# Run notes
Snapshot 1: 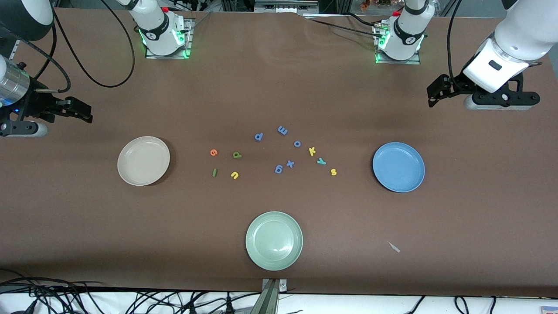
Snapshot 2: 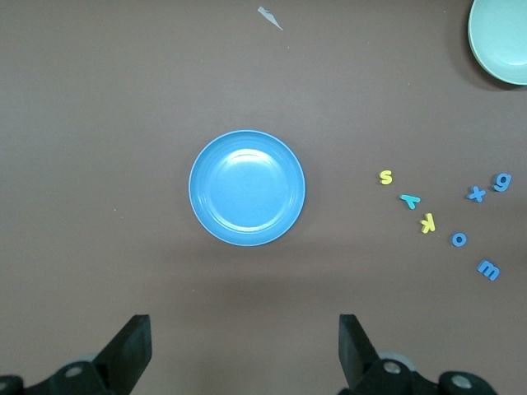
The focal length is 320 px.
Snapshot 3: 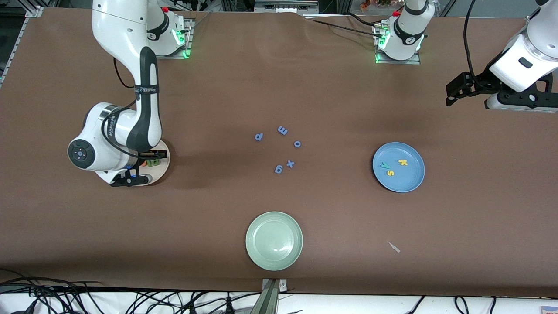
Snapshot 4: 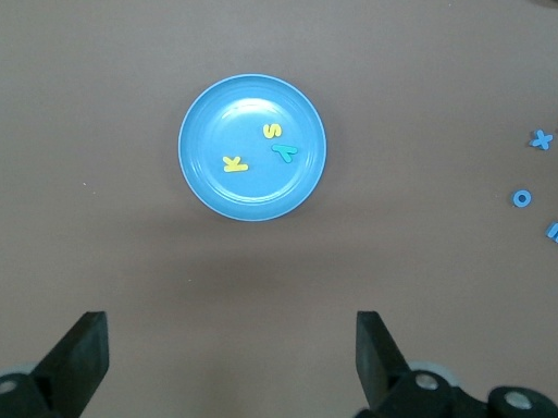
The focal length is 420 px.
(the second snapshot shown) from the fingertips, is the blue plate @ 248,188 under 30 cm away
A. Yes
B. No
B. No
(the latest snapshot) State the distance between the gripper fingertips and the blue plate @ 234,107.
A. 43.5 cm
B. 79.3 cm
A. 43.5 cm
